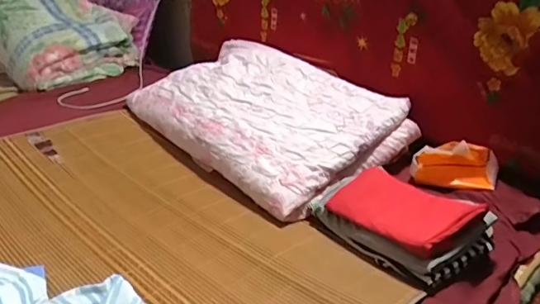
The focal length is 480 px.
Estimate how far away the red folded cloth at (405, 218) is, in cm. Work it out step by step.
Edges: (325, 205), (486, 209)
Real span ≈ 27.4 cm
Span in the image = √((486 - 325)² + (209 - 205)²) = 161 px
Distance = focal length · real span / span in the image = 480 · 27.4 / 161 = 81.7 cm
